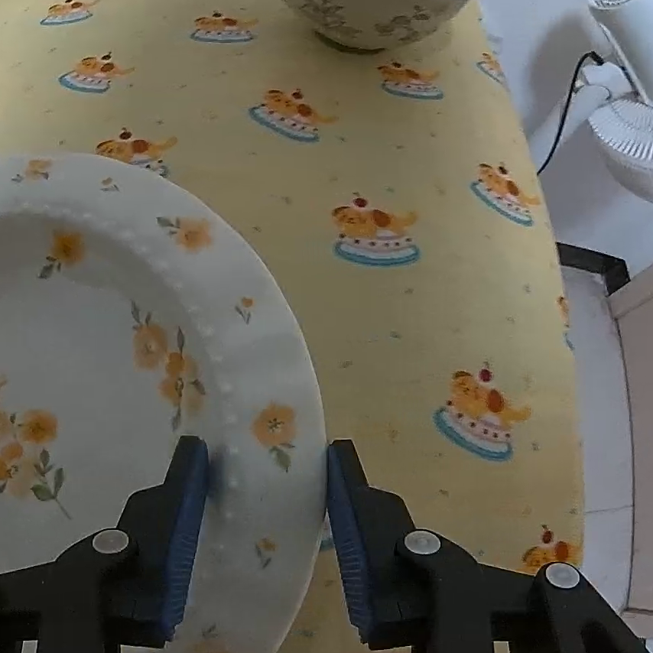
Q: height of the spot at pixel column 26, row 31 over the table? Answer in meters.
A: 0.00 m
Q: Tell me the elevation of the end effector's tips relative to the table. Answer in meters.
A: 0.03 m
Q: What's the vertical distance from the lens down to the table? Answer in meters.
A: 0.16 m
